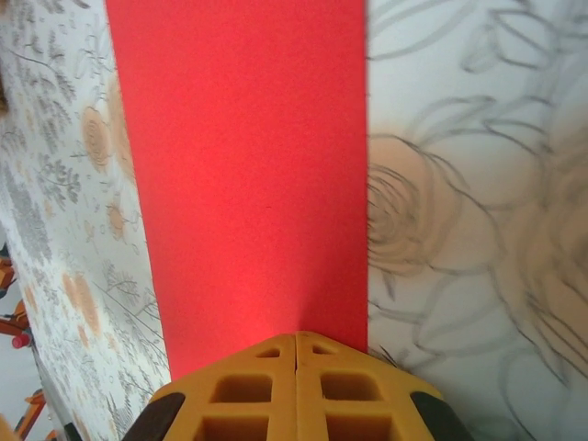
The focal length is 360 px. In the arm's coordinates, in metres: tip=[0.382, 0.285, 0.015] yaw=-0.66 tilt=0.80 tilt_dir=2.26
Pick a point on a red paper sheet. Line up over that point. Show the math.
Red paper sheet: at (243, 92)
Going straight down, the gripper lands at: (301, 349)
Offset right in the image: about -0.017 m
Offset up in the image: about 0.064 m
Image right, in the arm's axes = (cos(yaw), sin(yaw)) = (cos(-0.66), sin(-0.66)) = (0.790, -0.613)
Image up, in the arm's axes = (-sin(yaw), cos(yaw)) = (0.613, 0.790)
Move = offset right * image right + offset up * image up = -0.017 * (0.790, -0.613) + 0.064 * (0.613, 0.790) = (0.026, 0.061) m
New position = tip + move = (0.382, 0.285) + (0.026, 0.061) = (0.408, 0.346) m
Length of the move = sqrt(0.026^2 + 0.061^2) = 0.066 m
Lined up before moving (within 0.02 m)? 0.066 >= 0.02, so no
